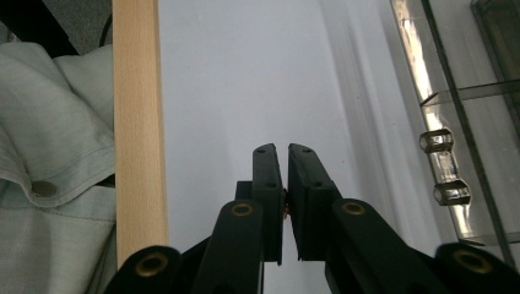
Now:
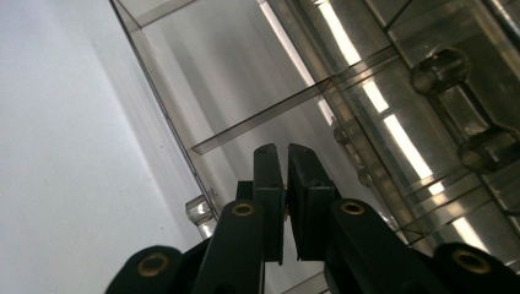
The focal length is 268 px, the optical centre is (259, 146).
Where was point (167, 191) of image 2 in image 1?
[353, 134]
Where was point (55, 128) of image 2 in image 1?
[276, 57]
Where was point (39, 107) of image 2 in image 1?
[268, 38]
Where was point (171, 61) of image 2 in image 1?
[378, 34]
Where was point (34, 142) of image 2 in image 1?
[259, 63]
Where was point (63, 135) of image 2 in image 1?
[281, 64]
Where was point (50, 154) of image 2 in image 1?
[268, 76]
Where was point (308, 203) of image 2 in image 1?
on the gripper
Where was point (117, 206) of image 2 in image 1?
[310, 132]
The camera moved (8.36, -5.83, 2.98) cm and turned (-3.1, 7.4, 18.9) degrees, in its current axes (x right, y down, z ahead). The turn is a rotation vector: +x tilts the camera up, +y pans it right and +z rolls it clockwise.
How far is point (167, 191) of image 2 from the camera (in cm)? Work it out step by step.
Match in image 1: (353, 134)
Lens distortion: small
With the camera's turn undone = (353, 134) rotated by (3.1, -7.4, -18.9) degrees = (306, 97)
Parallax in x = 306 − 167 = 139 px
Pixels from centre = 306 − 259 = 47 px
Depth = (focal length × move right − pixels from centre × move ahead) / parallax = (268 × 8.36 − 47 × 2.98) / 139 = (2240.48 − 140.06) / 139 = 2100.42 / 139 = 15.1 cm
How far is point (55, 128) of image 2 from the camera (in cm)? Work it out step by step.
Match in image 1: (276, 57)
Lens distortion: small
With the camera's turn undone = (276, 57) rotated by (3.1, -7.4, -18.9) degrees = (209, 45)
Parallax in x = 209 − 55 = 154 px
Pixels from centre = 209 − 259 = -50 px
Depth = (focal length × move right − pixels from centre × move ahead) / parallax = (268 × 8.36 − (-50) × 2.98) / 154 = (2240.48 − (-149)) / 154 = 2389.48 / 154 = 15.5 cm
